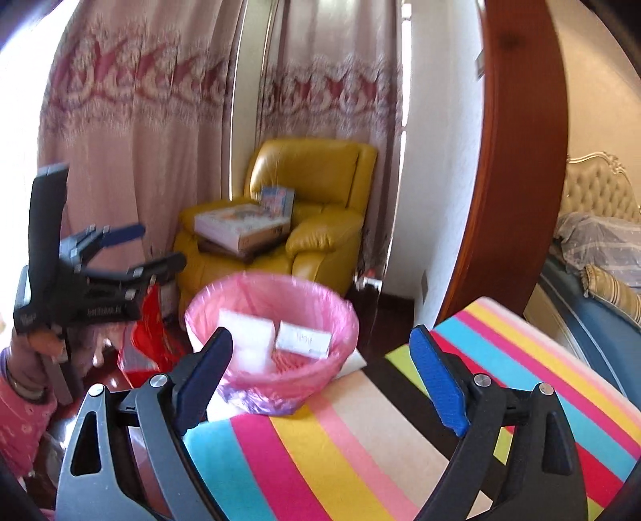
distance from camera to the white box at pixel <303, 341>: 29.6 centimetres
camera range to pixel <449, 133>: 106.5 centimetres
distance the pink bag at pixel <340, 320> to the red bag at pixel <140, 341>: 71.6 centimetres
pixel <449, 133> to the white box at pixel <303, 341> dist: 132.0 centimetres
